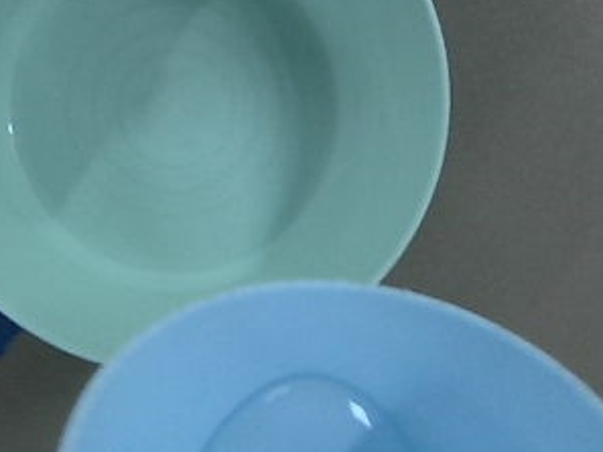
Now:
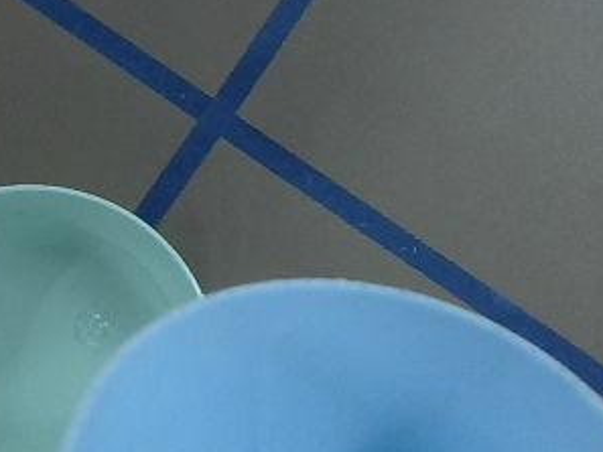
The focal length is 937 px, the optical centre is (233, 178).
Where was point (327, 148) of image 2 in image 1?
out of view
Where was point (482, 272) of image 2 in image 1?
out of view
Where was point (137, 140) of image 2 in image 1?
out of view
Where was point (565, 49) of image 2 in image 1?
out of view
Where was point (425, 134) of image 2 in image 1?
out of view
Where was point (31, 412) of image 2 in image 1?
[157, 168]
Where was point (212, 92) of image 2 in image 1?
out of view
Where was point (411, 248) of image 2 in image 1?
out of view
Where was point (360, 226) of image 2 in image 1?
out of view
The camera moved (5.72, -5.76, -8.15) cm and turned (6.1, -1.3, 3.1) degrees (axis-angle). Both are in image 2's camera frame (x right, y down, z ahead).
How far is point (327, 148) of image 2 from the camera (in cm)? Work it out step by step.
Match in image 1: out of view, so can't triangulate
Depth ≈ 34.9 cm
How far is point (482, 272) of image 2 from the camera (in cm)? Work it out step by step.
Match in image 1: out of view, so can't triangulate
Depth ≈ 34.7 cm
